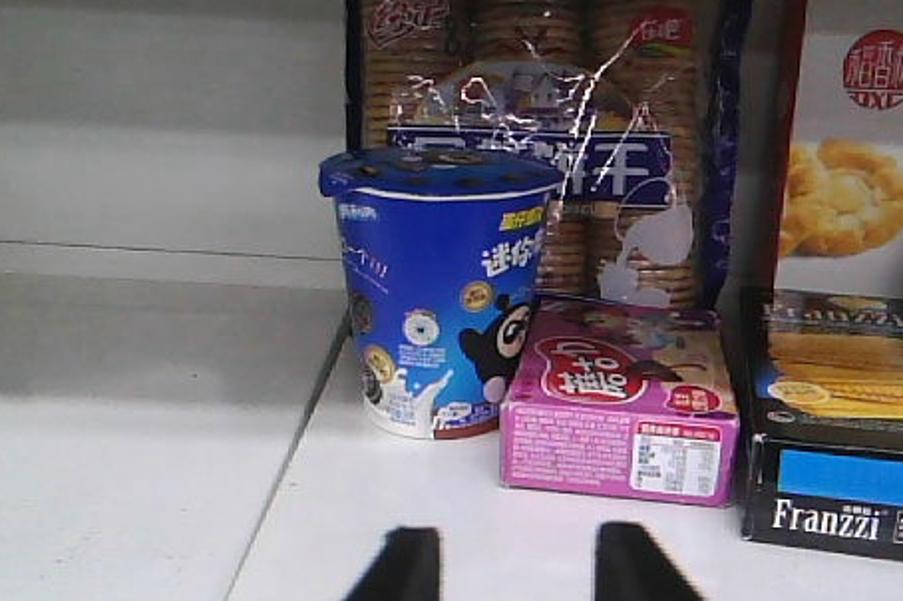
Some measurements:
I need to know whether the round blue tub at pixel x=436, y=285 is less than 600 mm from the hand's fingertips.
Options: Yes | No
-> Yes
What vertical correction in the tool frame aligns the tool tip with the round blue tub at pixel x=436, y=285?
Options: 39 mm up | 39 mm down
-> 39 mm down
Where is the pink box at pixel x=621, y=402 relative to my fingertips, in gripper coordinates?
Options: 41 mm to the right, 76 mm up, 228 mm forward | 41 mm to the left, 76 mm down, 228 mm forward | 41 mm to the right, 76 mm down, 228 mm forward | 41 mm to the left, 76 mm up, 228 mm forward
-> 41 mm to the right, 76 mm down, 228 mm forward
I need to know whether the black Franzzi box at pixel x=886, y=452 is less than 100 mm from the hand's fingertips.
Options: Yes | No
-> No
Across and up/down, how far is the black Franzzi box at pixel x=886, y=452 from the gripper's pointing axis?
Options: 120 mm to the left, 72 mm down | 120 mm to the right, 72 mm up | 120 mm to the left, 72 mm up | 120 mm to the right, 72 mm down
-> 120 mm to the right, 72 mm down
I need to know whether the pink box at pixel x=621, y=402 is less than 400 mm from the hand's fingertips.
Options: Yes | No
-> Yes
